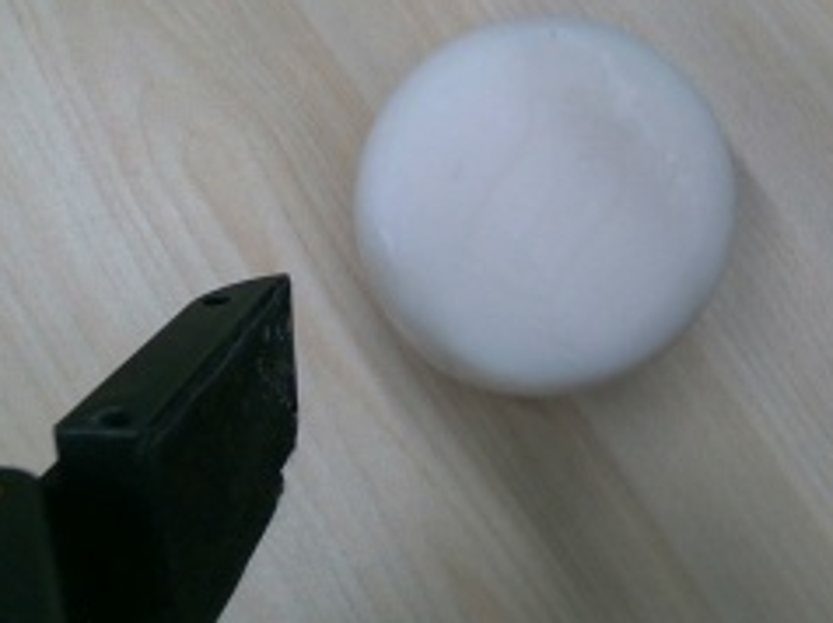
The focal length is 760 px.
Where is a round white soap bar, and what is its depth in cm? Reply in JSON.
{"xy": [547, 190], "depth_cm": 12.2}
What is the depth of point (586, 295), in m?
0.121
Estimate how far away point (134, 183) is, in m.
0.157
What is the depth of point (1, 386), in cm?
15.3
